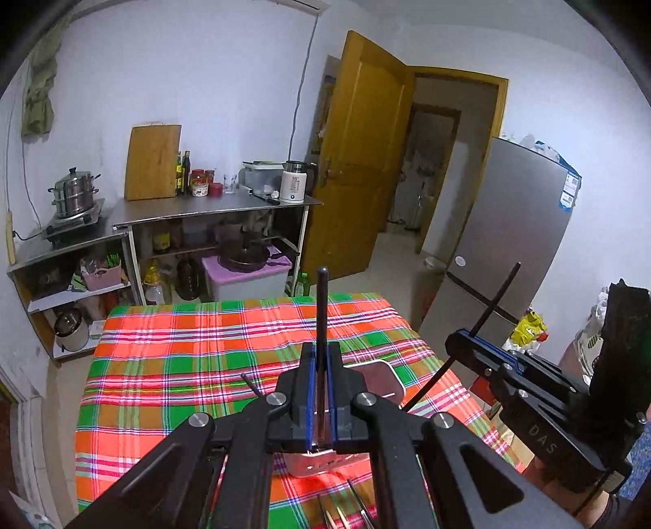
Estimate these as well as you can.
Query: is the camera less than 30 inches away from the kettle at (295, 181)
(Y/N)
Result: N
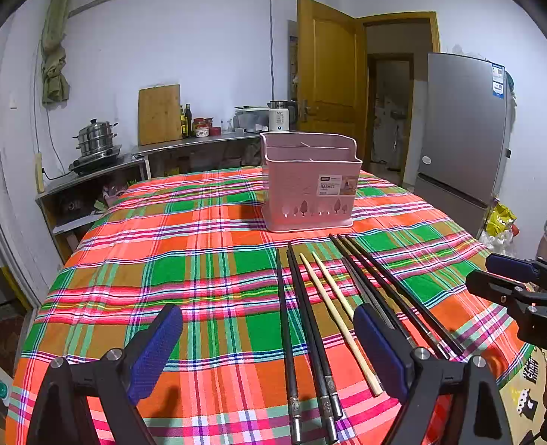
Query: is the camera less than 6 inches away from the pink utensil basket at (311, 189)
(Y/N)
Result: N
